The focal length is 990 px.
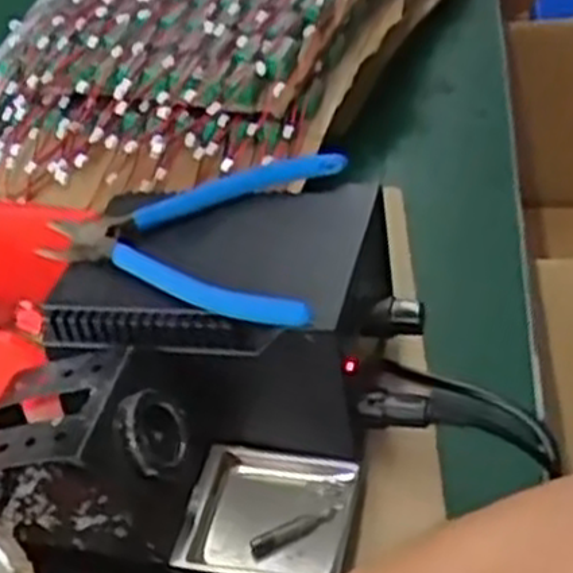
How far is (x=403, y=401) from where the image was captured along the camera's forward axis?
43.1 cm

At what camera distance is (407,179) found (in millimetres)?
714

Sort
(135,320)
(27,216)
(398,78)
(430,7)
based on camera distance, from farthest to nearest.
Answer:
(430,7), (398,78), (27,216), (135,320)

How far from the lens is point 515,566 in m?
0.321

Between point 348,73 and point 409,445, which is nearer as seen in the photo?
point 409,445

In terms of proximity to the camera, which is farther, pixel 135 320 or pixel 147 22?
pixel 147 22

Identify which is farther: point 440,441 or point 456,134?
point 456,134

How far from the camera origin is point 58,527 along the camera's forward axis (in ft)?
1.419

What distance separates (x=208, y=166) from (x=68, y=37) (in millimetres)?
136

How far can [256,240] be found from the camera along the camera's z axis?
46.4 cm

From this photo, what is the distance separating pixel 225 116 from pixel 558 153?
0.797 meters

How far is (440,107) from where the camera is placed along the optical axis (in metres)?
0.748

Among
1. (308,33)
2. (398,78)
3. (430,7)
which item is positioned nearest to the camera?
(308,33)

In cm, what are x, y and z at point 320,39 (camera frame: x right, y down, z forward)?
(2.1, -15.8, 65.2)

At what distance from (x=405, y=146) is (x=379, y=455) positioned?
0.331 metres

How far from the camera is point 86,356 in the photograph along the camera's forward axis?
426 millimetres

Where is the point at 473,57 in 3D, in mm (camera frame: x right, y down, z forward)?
(149, -183, 826)

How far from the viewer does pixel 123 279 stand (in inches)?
17.36

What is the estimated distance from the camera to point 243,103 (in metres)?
0.627

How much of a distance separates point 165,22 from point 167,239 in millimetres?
271

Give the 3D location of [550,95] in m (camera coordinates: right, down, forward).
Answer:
(0.308, -0.224, 1.217)

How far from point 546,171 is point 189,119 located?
82.2cm

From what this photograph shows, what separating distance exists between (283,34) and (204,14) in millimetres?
60
